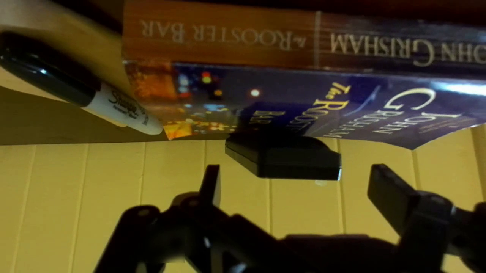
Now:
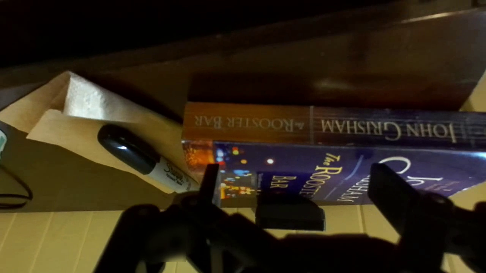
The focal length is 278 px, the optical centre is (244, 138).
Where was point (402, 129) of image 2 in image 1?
[435, 51]
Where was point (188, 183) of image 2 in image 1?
[145, 116]
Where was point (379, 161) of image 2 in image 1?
[397, 95]
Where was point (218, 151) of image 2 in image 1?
[181, 78]
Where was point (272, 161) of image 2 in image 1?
[257, 93]
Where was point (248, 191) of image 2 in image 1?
[221, 127]
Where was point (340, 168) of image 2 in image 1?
[345, 103]
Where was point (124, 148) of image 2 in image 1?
[43, 71]
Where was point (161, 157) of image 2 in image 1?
[102, 82]
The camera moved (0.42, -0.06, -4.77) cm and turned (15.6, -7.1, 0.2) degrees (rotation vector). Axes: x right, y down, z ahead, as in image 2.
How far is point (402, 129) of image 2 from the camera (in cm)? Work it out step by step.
Same point in image 1: (435, 51)
Lens distortion: small
With the camera's turn undone = (435, 51) rotated by (-15.6, 7.1, -0.2) degrees = (479, 124)
Parallax in x = 479 - 402 = 77 px
Pixels from centre = 479 - 244 = 235 px
Depth = (focal length * move right - pixels from centre * move ahead) / parallax = (278 * 0.42 - 235 * (-4.77)) / 77 = (116.76 - (-1120.95)) / 77 = 1237.71 / 77 = 16.1 cm
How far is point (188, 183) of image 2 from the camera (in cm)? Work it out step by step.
Same point in image 1: (145, 116)
Lens distortion: small
With the camera's turn undone = (145, 116) rotated by (-15.6, 7.1, -0.2) degrees = (181, 192)
Parallax in y = 192 - 183 = 9 px, too small to triangulate
Depth by eye ≈ 26.9 cm
